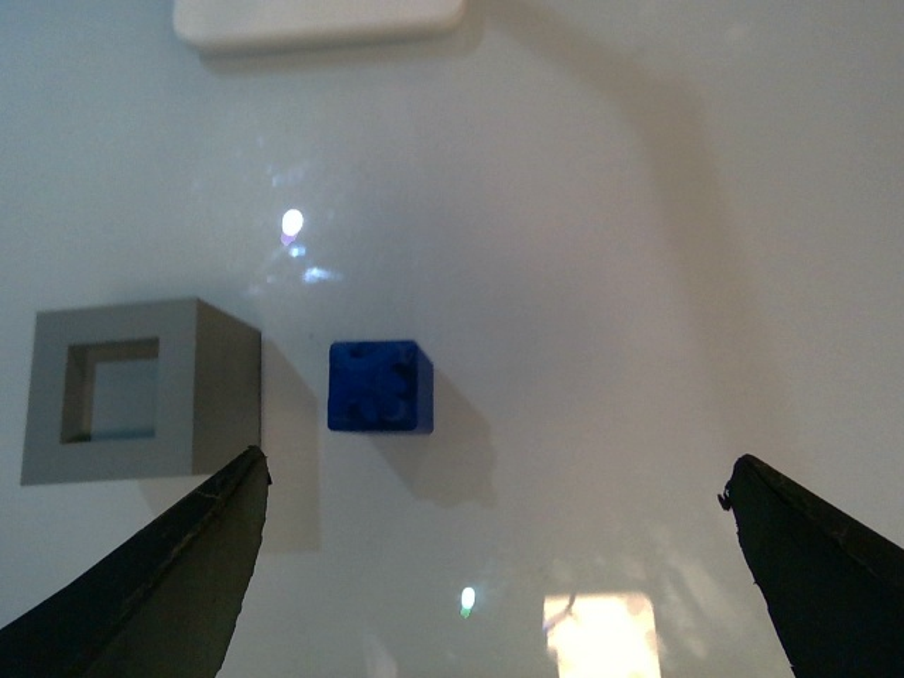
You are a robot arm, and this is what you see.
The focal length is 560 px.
* **left or right the small deep-blue plastic block:** left
